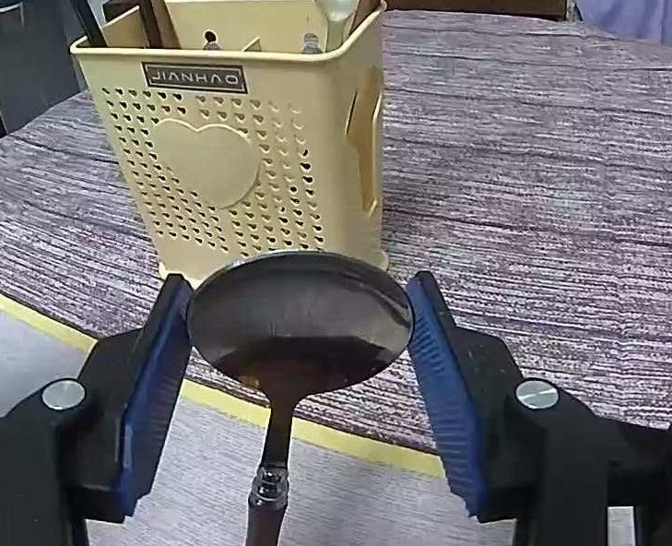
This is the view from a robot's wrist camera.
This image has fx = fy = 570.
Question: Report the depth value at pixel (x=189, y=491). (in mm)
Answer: 238mm

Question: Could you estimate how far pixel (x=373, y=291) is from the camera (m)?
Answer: 0.111m

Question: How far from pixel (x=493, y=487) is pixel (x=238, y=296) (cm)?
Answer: 5.8cm

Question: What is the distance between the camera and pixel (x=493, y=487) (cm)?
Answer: 7.4cm

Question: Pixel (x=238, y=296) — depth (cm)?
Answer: 10.7cm

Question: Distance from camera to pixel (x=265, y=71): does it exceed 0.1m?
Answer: Yes

